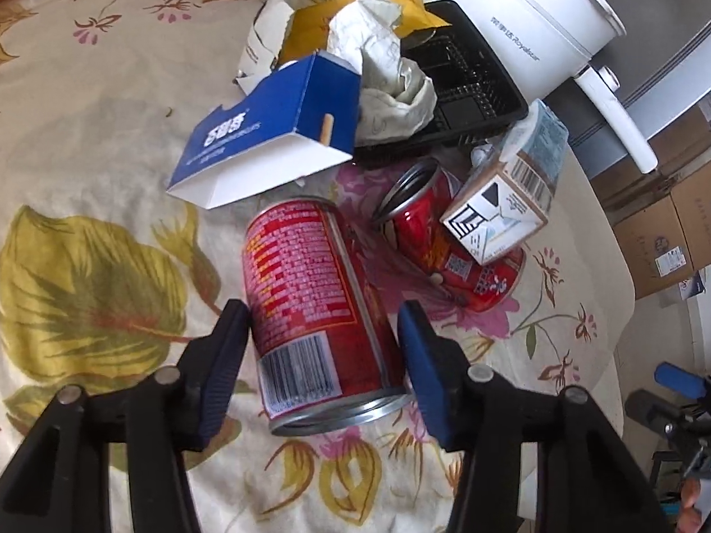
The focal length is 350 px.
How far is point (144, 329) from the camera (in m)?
0.14
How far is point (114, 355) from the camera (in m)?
0.12
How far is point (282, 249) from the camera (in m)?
0.12
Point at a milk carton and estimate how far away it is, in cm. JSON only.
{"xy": [505, 200], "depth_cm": 13.6}
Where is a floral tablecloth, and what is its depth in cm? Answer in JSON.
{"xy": [55, 182], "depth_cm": 14.1}
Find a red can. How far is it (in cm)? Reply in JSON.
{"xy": [320, 311], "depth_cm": 10.3}
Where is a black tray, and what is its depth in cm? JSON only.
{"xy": [466, 92], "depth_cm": 20.6}
